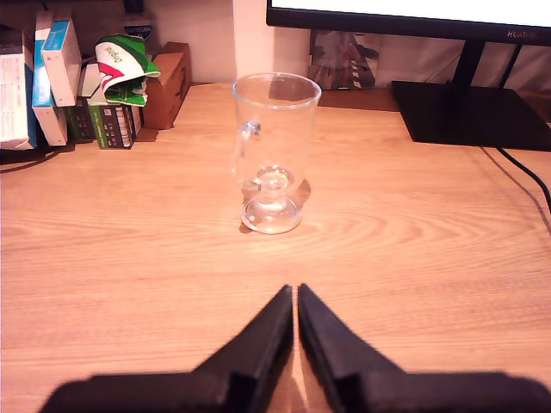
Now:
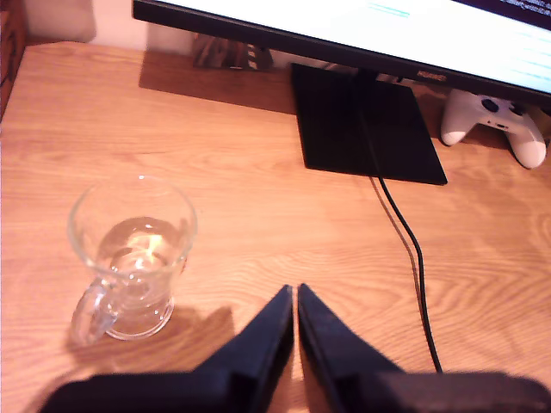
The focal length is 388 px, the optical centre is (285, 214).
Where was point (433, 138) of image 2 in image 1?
[547, 122]
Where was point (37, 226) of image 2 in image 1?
[198, 170]
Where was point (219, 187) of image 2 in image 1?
[335, 152]
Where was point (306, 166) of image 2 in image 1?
[414, 140]
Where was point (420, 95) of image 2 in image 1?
[527, 97]
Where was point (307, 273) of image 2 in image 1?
[425, 205]
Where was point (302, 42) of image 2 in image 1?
[399, 23]
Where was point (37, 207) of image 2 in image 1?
[198, 160]
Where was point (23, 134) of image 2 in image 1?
[189, 126]
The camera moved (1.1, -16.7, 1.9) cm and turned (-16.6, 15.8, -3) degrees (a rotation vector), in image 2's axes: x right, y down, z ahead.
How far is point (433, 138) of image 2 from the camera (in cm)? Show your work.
Match in image 1: (547, 122)
Lens distortion: small
Without the rotation = (547, 122) rotated by (16.6, -15.8, 3) degrees = (437, 25)
Shift in y = 25 - 138 = -113 px
Pixels from centre = 25 - 214 = -189 px
Depth = (focal length × move down - pixels from centre × move ahead) / shift = (388 × (-16.7) - (-189) × 1.9) / (-113) = (-6479.6 - (-359.1)) / (-113) = -6120.5 / (-113) = 54.2 cm
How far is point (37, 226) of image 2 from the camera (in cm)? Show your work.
Match in image 1: (198, 170)
Lens distortion: small
Without the rotation = (198, 170) rotated by (16.6, -15.8, 3) degrees = (67, 26)
Shift in y = 26 - 226 = -200 px
Pixels from centre = 26 - 214 = -188 px
Depth = (focal length × move down - pixels from centre × move ahead) / shift = (388 × (-16.7) - (-188) × 1.9) / (-200) = (-6479.6 - (-357.2)) / (-200) = -6122.4 / (-200) = 30.6 cm
